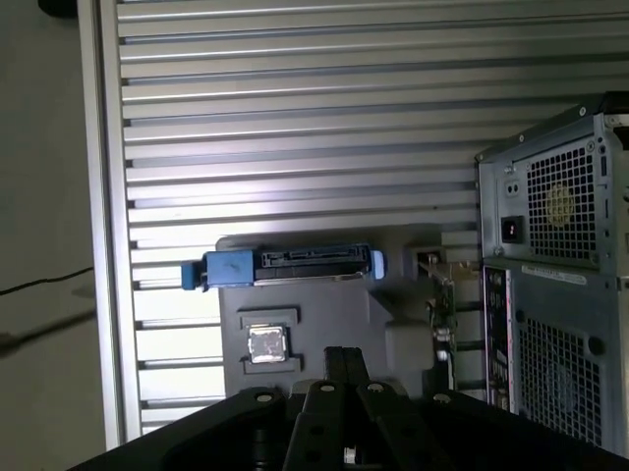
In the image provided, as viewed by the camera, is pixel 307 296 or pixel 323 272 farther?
pixel 307 296

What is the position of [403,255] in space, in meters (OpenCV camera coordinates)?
(0.084, 0.015, 0.369)

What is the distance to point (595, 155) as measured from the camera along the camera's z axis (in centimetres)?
21.9

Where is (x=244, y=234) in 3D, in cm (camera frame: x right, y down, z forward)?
(-6.8, -0.5, 37.6)

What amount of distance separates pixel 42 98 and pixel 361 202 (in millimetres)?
1223

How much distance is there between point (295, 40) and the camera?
0.374 m

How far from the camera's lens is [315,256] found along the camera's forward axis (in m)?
0.225

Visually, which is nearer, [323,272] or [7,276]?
[323,272]

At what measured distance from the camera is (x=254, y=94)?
37.5cm

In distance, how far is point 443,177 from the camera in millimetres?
377

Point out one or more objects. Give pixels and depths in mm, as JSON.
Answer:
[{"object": "processor chip", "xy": [265, 343], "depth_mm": 359}]

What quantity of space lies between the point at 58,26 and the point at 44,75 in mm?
153

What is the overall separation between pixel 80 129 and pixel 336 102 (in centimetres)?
107.3

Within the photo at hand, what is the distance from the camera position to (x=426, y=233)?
0.375 meters

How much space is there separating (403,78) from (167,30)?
0.766 ft

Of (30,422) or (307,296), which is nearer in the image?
(307,296)

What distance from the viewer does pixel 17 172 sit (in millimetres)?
1153

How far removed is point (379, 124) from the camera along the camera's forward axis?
37.6 centimetres
